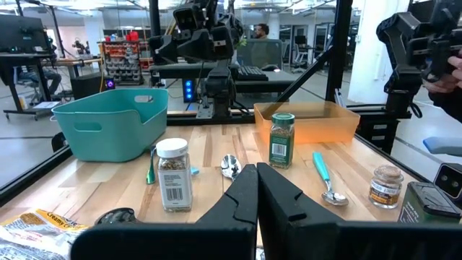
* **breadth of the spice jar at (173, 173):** 2 in
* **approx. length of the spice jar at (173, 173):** 4 in
